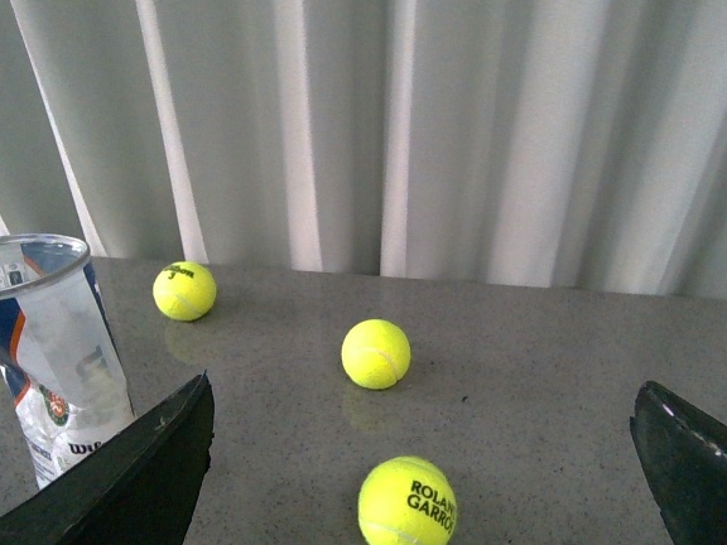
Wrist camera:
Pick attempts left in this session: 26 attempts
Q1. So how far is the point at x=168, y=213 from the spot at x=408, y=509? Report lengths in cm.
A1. 57.6 cm

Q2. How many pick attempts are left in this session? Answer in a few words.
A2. 26 attempts

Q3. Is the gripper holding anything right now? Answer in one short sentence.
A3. No, nothing is held between the gripper's fingers.

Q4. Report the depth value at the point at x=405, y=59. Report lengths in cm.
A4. 54.9 cm

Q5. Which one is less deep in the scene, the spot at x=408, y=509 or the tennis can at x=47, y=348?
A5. The tennis can

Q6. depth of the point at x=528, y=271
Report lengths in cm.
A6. 67.7 cm

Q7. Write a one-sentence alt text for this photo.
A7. Yellow tennis balls and a clear can sit on a dark speckled surface in front of a grey curtain, with black gripper fingers at the edges.

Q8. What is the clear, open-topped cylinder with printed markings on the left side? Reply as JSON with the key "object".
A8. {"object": "tennis ball can"}

